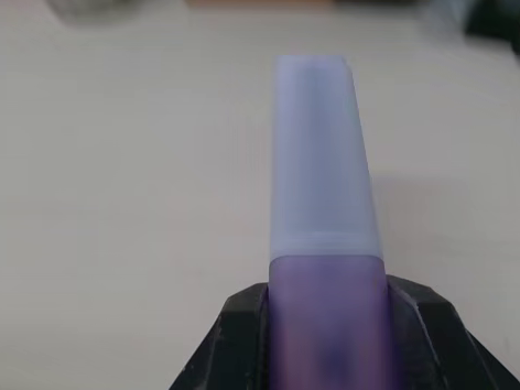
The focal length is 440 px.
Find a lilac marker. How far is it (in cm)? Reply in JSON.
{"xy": [331, 354], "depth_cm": 8.0}
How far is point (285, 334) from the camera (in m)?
0.082
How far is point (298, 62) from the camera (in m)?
0.131
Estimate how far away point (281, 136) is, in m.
0.116
